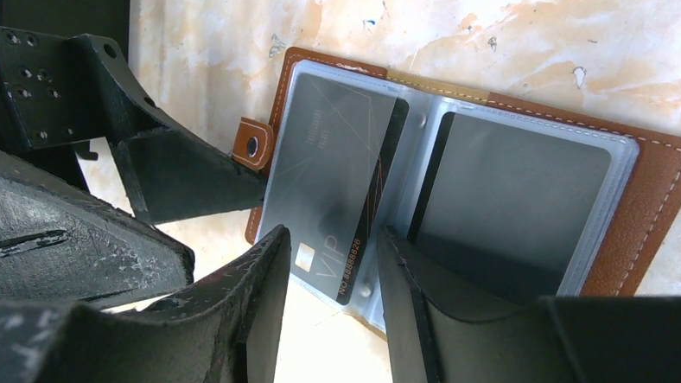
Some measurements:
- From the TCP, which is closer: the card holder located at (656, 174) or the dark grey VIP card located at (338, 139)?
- The dark grey VIP card
